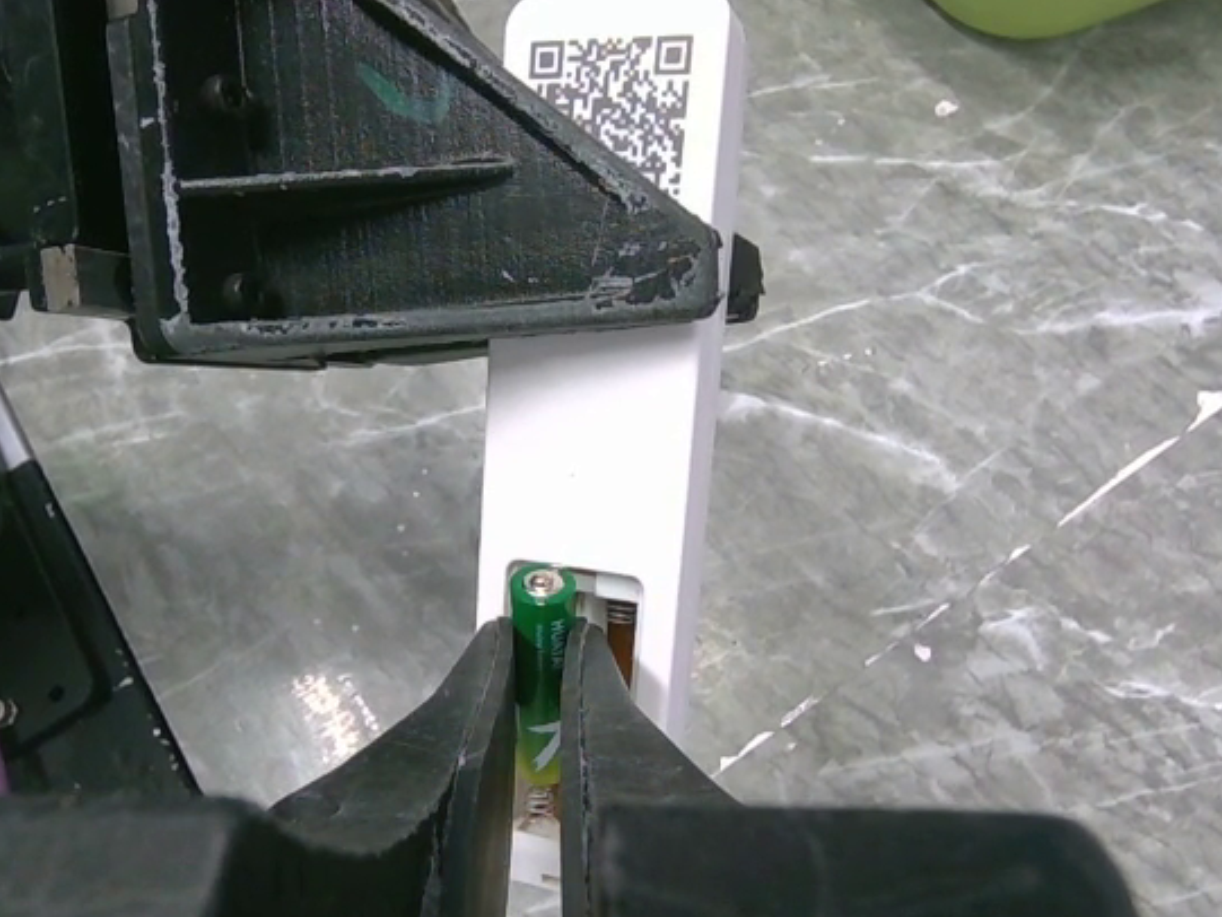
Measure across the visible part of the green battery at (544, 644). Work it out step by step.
True size: about 3.6 cm
Opposite edges: (544, 565), (544, 784)
Size in pixels = 784 - 565 = 219 px
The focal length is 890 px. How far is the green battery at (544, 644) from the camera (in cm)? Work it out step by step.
Distance from the camera = focal length * true size / size in pixels = 890 * 3.6 / 219 = 14.6 cm
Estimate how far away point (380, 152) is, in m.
0.14
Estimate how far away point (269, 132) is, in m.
0.14
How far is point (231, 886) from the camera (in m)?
0.04
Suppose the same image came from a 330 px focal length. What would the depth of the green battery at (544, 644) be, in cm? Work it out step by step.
Distance from the camera = focal length * true size / size in pixels = 330 * 3.6 / 219 = 5.4 cm
